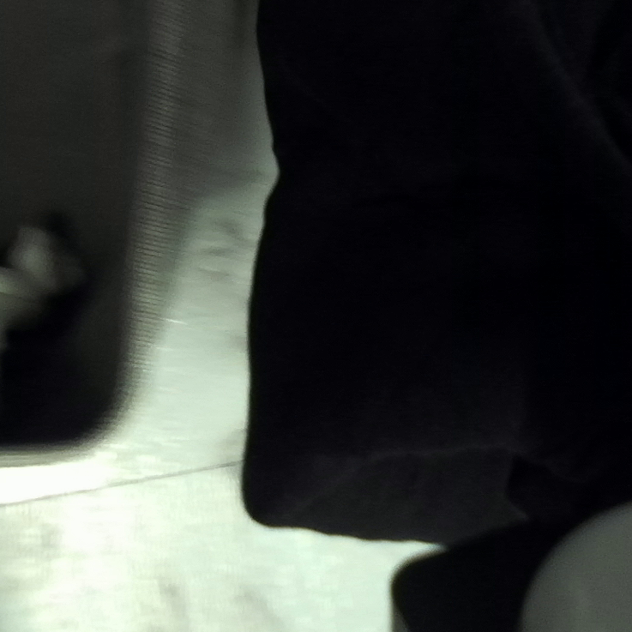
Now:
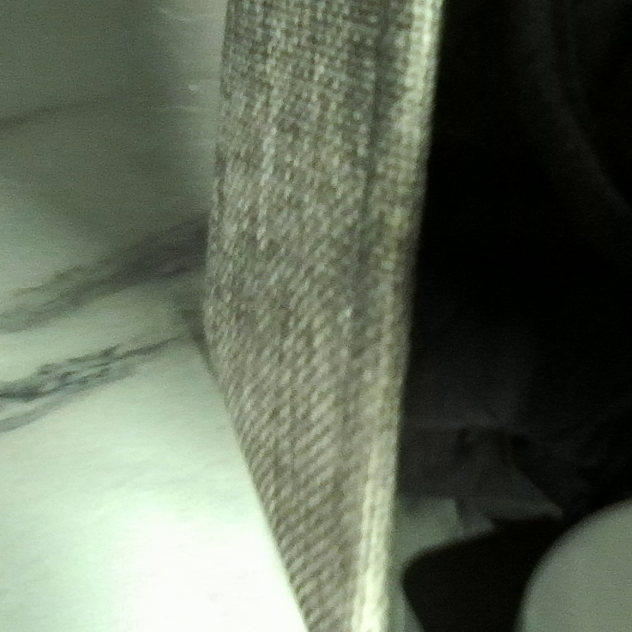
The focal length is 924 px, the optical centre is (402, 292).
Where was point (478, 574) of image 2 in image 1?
on the gripper
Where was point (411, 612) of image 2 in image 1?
on the gripper
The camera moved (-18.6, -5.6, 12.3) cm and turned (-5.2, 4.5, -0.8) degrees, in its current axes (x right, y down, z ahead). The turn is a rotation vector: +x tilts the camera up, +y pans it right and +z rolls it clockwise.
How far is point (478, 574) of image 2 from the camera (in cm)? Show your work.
In image 1: it moves with the camera, so can't triangulate
Estimated depth ≈ 9.7 cm
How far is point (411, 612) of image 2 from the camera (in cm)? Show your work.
In image 1: it moves with the camera, so can't triangulate
Estimated depth ≈ 9.4 cm
